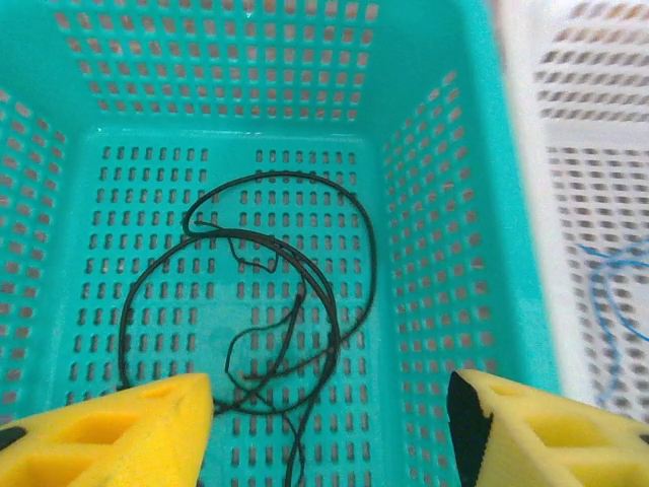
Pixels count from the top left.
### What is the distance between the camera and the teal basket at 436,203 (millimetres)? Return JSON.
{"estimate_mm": 201}

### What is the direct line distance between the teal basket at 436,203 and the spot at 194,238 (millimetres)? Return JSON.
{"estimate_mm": 143}

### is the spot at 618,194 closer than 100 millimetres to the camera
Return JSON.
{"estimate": false}

